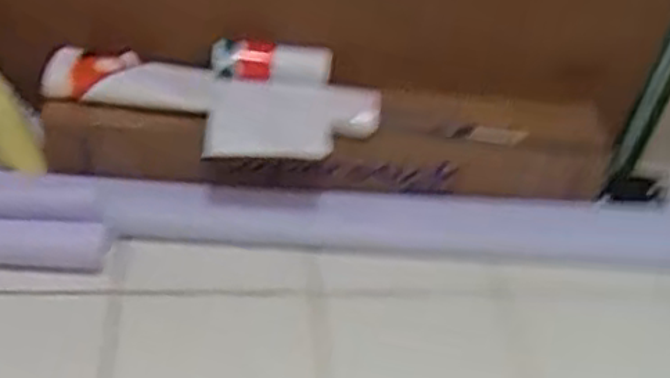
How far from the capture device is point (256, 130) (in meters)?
1.356

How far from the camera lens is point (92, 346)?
1258 mm

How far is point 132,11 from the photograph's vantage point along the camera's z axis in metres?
1.450

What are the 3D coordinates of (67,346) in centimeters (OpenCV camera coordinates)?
(-40.4, 24.0, 125.0)

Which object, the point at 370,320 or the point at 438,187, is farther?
the point at 438,187

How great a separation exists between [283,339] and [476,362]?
0.304 meters

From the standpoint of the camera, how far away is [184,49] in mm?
1468

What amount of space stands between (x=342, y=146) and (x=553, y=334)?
46.2 centimetres

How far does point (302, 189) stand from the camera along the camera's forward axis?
1.464m

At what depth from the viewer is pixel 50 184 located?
53.12 inches

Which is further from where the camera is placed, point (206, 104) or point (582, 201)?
point (582, 201)

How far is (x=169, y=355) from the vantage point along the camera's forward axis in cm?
127.1

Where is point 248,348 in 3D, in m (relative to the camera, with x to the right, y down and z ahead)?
(-0.134, 0.249, 1.282)

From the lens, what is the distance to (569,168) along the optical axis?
4.880 ft

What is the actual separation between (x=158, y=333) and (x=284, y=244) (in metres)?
0.251

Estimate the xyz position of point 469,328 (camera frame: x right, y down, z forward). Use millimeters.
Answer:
(215, 224, 1307)

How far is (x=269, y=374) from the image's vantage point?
1.269m

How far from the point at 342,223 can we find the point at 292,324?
0.211m

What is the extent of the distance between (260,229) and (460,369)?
1.306 feet

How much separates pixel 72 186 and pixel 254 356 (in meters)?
0.406

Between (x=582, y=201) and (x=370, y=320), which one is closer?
(x=370, y=320)
